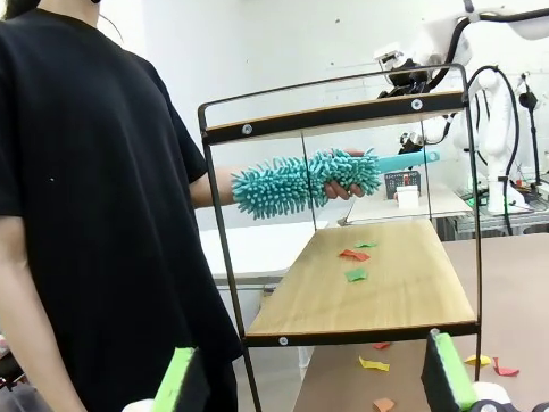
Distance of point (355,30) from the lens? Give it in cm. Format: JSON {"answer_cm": 318.6}
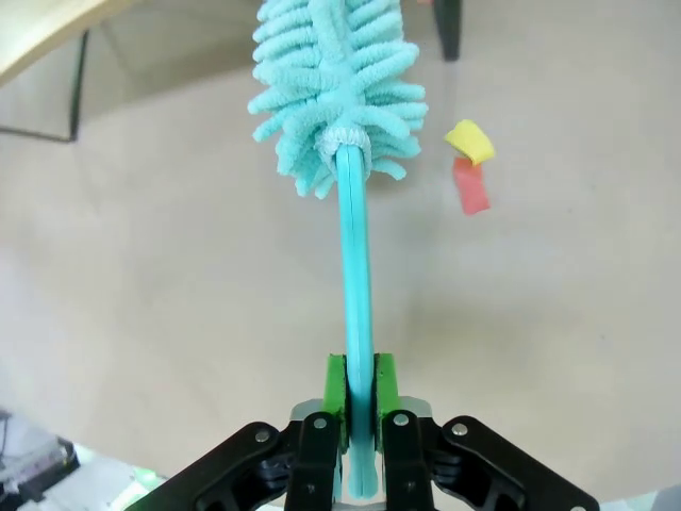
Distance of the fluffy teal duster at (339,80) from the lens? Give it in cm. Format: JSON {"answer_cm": 13.4}
